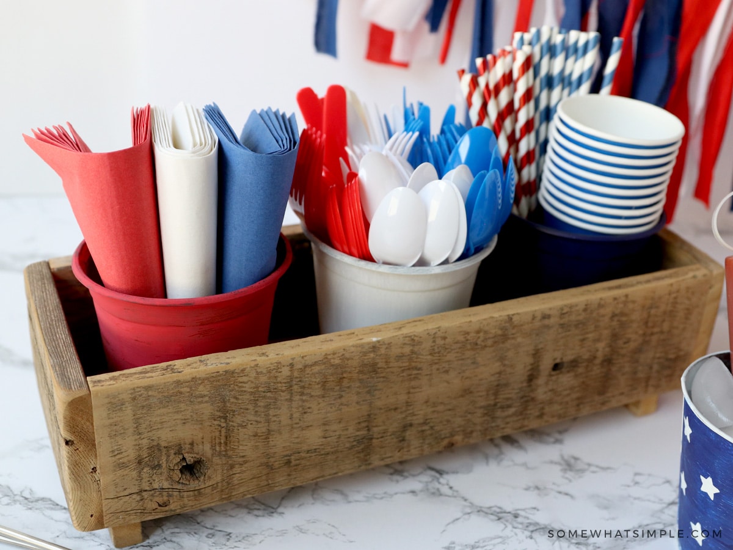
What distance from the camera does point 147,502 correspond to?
0.44m

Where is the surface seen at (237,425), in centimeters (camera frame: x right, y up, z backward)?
(-8, -9, -44)

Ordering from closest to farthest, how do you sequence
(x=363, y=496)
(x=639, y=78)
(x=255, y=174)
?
(x=255, y=174) → (x=363, y=496) → (x=639, y=78)

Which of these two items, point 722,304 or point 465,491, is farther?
point 722,304

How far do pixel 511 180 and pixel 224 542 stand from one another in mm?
310

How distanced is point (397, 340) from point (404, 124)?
0.62 ft

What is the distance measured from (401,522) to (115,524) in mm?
183

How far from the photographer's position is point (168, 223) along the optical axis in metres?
0.44

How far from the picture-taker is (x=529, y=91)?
61 cm

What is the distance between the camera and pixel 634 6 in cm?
72

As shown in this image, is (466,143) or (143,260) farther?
(466,143)

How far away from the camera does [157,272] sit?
46cm

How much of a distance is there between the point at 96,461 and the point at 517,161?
404 mm

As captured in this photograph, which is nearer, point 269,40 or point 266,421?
point 266,421

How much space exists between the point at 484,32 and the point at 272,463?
0.52 meters

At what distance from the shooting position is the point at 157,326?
449 mm

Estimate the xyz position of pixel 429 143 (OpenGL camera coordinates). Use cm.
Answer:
(5, 10, -55)

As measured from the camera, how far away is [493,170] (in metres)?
0.48

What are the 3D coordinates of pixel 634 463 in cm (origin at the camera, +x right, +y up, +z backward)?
(20, -14, -56)

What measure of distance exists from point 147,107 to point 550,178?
12.7 inches

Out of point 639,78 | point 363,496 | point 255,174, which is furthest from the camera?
point 639,78

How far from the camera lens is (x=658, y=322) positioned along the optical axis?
22.5 inches

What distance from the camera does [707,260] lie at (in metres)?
0.59
